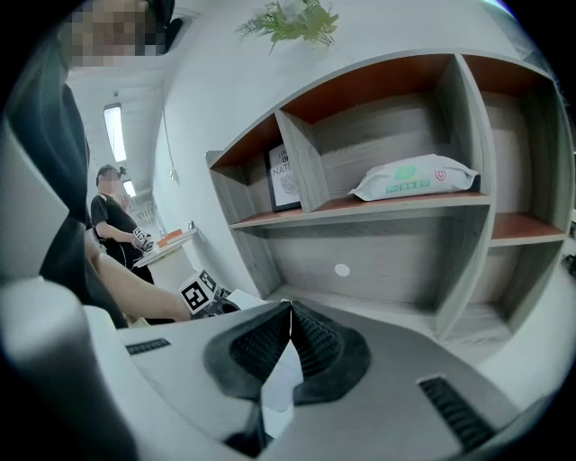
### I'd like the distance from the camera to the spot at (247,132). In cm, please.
25.5 centimetres

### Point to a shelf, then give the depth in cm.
(388,257), 31.7 centimetres

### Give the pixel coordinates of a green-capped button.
Can't see any green-capped button

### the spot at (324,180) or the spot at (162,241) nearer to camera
The spot at (324,180)

